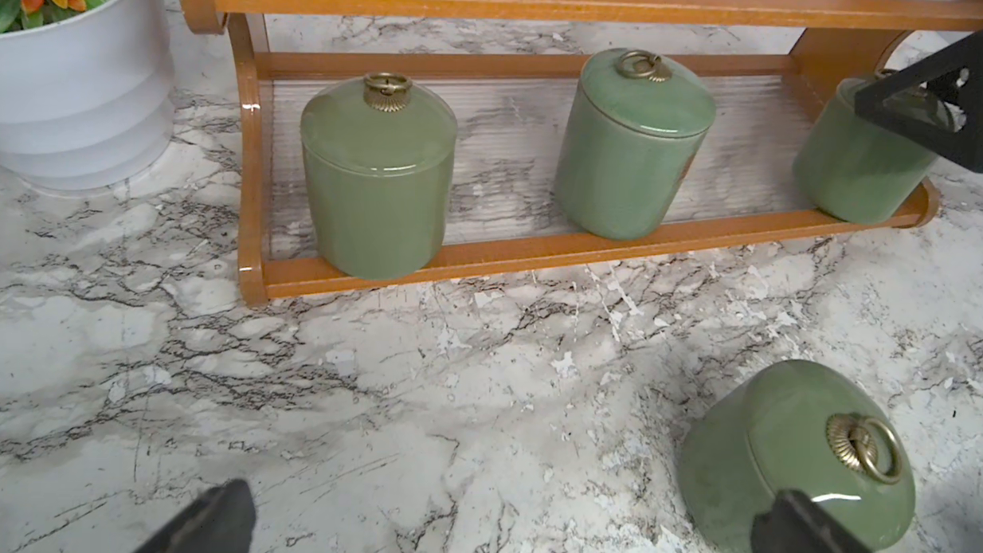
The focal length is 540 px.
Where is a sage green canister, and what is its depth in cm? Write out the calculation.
Position in the image: (796, 429)
Endpoints: (679, 476), (901, 445)
Apparent size = √((901 − 679)² + (476 − 445)²) = 224 px
Real size ≈ 9.9 cm
Distance = focal length × real size / apparent size = 540 × 9.9 / 224 = 23.9 cm
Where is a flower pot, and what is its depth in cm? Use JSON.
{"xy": [53, 94], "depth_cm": 25.5}
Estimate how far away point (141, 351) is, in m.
0.275
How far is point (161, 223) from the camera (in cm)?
31.7
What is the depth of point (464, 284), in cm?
33.3
